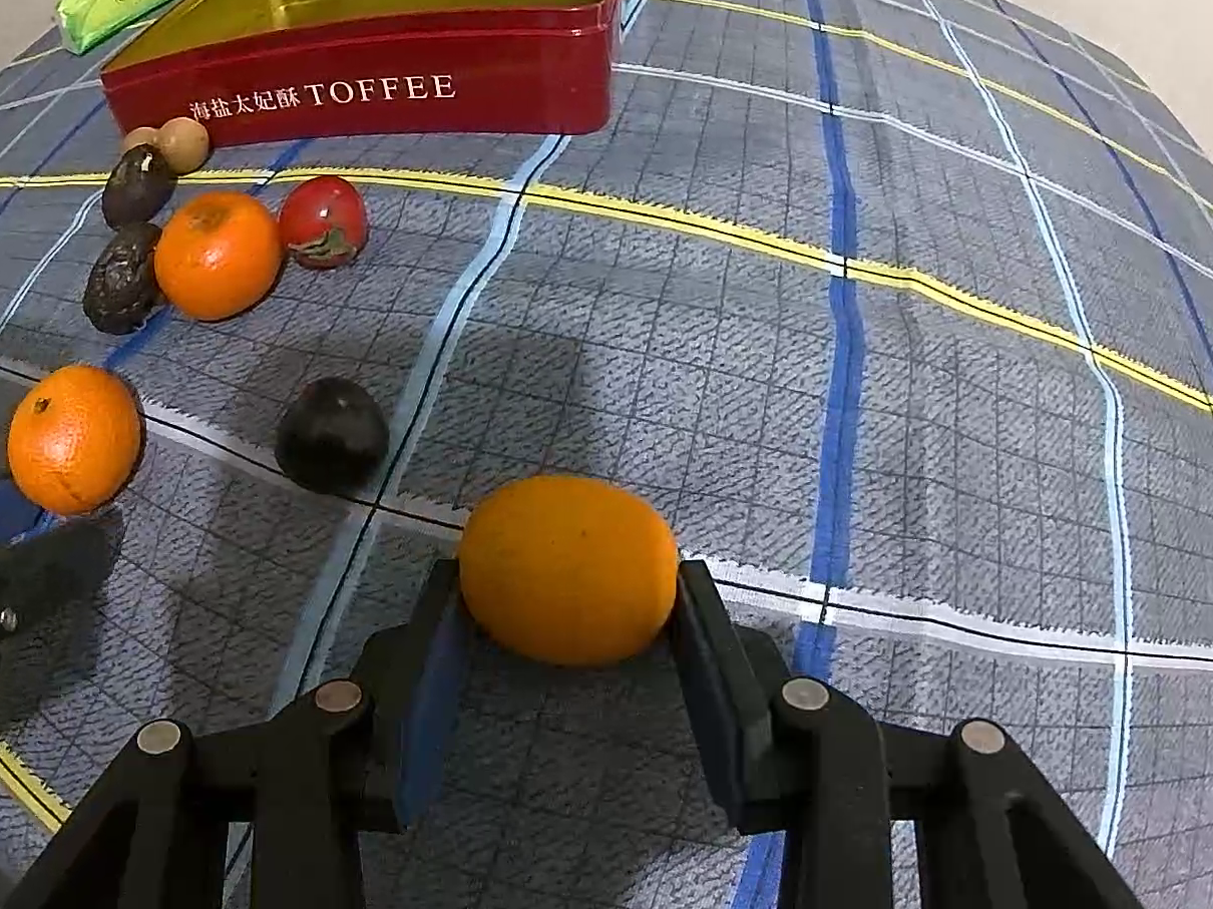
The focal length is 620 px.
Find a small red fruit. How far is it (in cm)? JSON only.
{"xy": [323, 212], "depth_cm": 16.1}
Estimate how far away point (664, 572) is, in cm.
10.5
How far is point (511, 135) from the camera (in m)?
0.212
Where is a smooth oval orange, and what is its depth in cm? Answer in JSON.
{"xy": [568, 565], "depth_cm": 10.2}
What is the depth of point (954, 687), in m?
0.112
